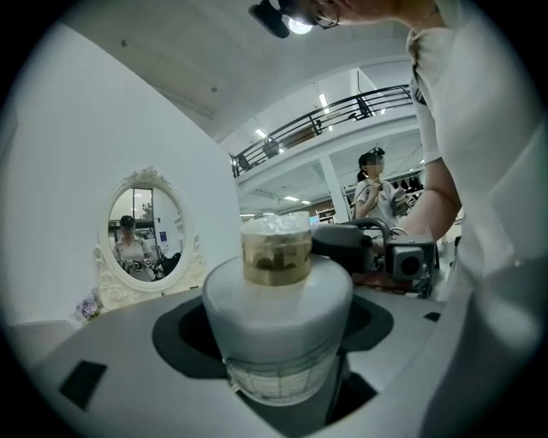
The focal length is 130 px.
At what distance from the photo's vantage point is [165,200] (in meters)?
0.676

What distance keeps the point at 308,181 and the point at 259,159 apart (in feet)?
5.668

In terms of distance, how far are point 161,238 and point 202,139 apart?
955mm

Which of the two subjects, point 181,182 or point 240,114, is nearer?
point 181,182

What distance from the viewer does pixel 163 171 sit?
648 mm

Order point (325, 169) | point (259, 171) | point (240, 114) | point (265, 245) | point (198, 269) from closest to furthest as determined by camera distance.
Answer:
1. point (265, 245)
2. point (198, 269)
3. point (325, 169)
4. point (259, 171)
5. point (240, 114)

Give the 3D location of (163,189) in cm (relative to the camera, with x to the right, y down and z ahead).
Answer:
(-68.6, -18.6, 65.1)

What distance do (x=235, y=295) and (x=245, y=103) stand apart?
207.31 inches

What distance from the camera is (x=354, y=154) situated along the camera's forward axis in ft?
8.405

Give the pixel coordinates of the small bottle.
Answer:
(277, 312)

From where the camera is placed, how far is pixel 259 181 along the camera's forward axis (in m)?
3.341

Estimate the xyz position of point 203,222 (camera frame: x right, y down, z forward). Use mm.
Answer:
(-511, 26, 865)

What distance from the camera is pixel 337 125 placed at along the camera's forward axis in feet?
8.411

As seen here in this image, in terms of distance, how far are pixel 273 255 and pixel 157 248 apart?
2.860 feet

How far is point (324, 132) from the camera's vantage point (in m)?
2.556

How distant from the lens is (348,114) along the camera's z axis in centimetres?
238.1

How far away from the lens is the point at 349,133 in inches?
85.54

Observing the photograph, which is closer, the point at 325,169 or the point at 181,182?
the point at 181,182
